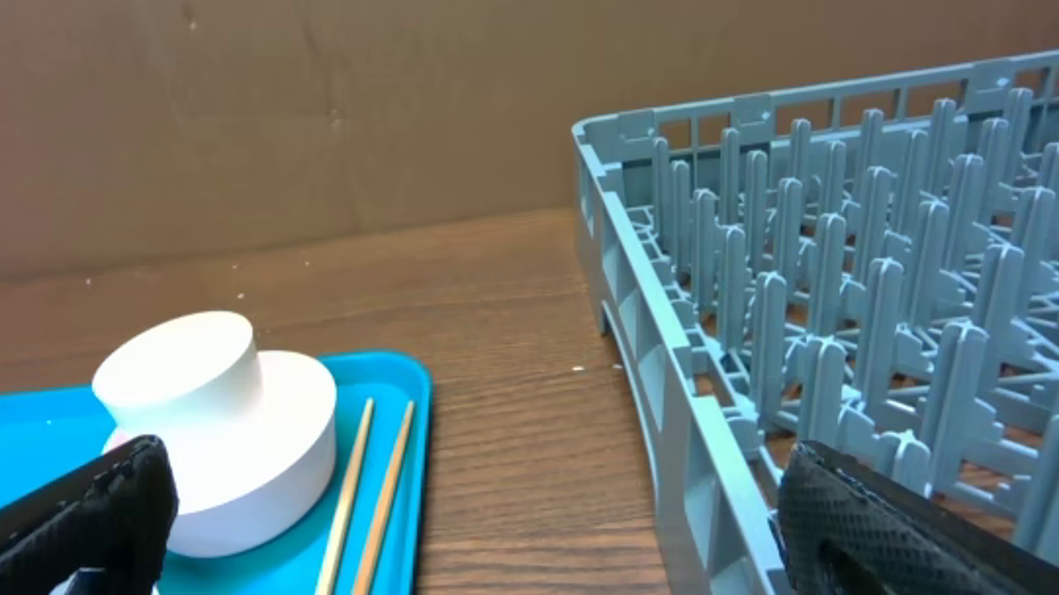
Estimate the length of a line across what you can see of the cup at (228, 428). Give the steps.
Real size ~ 12.4 cm
Opposite edges: (164, 324), (288, 525)
Apparent size = sqrt((288 - 164)**2 + (525 - 324)**2) = 236 px
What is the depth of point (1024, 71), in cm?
49.0
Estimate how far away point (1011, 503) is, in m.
0.242
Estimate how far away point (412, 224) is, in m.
0.640
